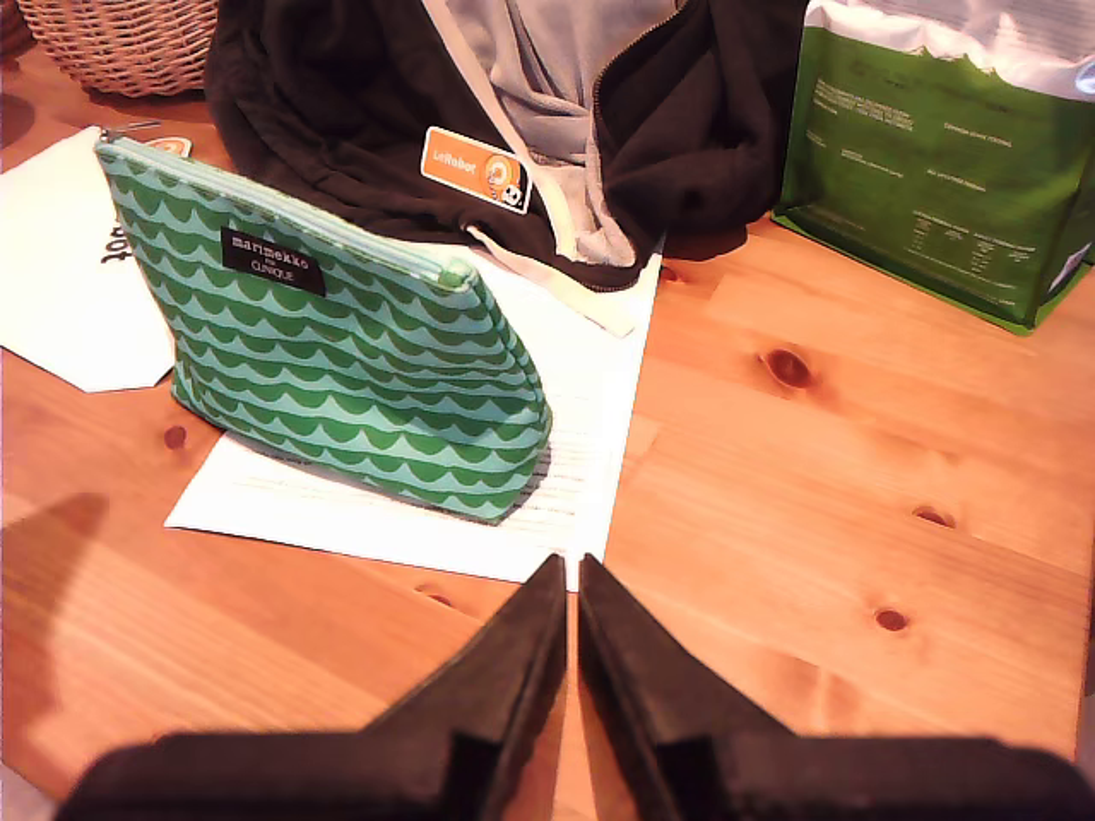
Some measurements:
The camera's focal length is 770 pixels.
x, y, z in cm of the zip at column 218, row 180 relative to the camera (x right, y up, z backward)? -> (-14.5, 10.0, -33.0)
